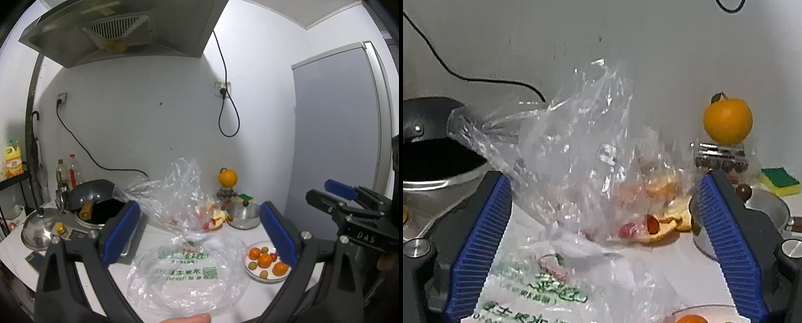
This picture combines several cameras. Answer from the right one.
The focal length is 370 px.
which one is more distant the spot at column 616, row 114 or the spot at column 771, row 263
Options: the spot at column 771, row 263 | the spot at column 616, row 114
the spot at column 616, row 114
which one is more distant the large orange at column 727, row 121 or the spot at column 717, row 290
Options: the large orange at column 727, row 121 | the spot at column 717, row 290
the large orange at column 727, row 121
which one is more distant the black wok at column 419, row 115 or the spot at column 800, row 253
Options: the spot at column 800, row 253 | the black wok at column 419, row 115
the black wok at column 419, row 115
